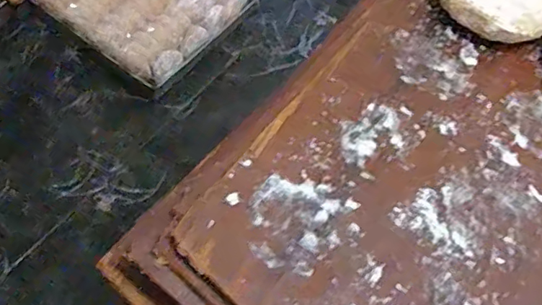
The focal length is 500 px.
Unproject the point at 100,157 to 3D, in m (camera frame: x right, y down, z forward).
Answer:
(-0.380, 0.010, 1.077)

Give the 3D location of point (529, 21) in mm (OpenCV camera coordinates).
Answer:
(189, -97, 439)

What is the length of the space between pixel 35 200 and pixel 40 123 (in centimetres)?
20.2

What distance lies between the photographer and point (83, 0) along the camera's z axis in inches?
46.37

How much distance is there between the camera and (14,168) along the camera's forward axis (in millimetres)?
1000

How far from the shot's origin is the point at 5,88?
3.581 ft

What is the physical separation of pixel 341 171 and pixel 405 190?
0.04 meters

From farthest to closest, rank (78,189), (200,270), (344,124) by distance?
(78,189), (344,124), (200,270)

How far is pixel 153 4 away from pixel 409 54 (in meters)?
0.93

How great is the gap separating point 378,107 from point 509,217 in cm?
11.2

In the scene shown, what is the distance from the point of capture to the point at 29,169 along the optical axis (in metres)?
1.01

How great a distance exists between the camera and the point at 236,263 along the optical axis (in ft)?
1.00

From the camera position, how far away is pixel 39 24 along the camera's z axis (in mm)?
1166

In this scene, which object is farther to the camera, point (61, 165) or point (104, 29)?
point (104, 29)

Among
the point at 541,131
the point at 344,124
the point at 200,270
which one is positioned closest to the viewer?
the point at 200,270

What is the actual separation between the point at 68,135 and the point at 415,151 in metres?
0.92

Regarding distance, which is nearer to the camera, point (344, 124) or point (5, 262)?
point (344, 124)

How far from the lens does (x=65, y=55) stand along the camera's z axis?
1143 mm

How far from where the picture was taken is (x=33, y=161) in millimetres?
1015

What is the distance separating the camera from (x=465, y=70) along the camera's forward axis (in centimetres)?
43.2

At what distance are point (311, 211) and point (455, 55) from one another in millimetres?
191

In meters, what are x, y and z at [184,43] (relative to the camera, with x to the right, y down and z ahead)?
(-0.208, -0.254, 1.187)

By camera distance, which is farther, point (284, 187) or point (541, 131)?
point (541, 131)
